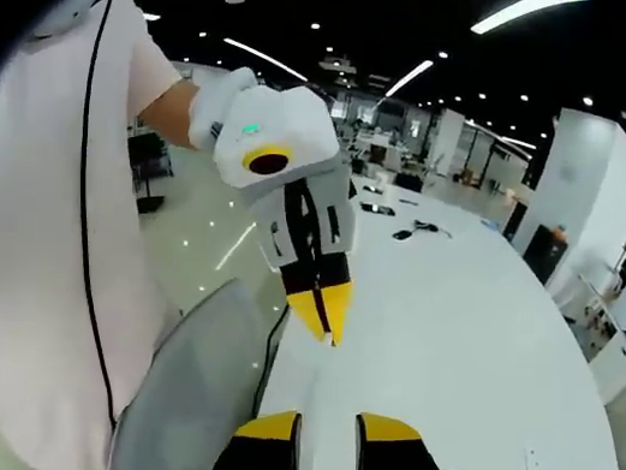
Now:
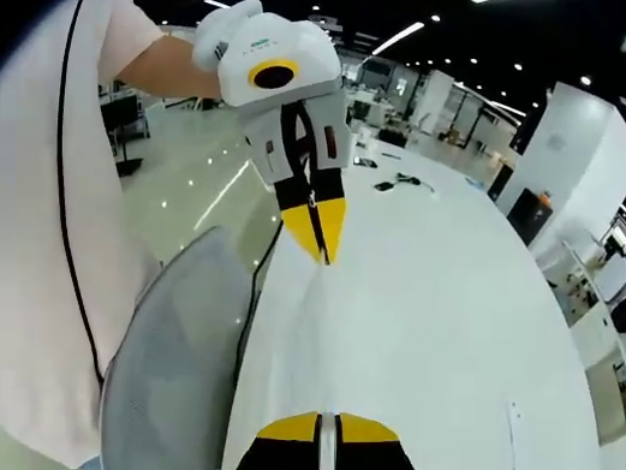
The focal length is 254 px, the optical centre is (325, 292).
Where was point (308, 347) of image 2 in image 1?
[323, 402]
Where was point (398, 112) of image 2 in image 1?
[413, 154]
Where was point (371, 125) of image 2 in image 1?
[389, 169]
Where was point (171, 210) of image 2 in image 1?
[192, 250]
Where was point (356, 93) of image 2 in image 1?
[372, 136]
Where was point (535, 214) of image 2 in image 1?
[550, 250]
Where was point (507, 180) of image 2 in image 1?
[522, 218]
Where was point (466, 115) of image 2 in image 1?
[479, 154]
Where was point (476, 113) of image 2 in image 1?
[488, 151]
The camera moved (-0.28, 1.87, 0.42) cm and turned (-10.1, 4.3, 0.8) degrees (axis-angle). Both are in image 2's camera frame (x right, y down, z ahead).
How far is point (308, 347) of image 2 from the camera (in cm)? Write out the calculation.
In image 1: (323, 402)
Lens distortion: too large to triangulate
Depth by eye ≈ 43.5 cm
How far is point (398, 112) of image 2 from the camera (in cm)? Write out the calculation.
In image 1: (413, 154)
Lens distortion: too large to triangulate
Depth by eye ≈ 526.1 cm
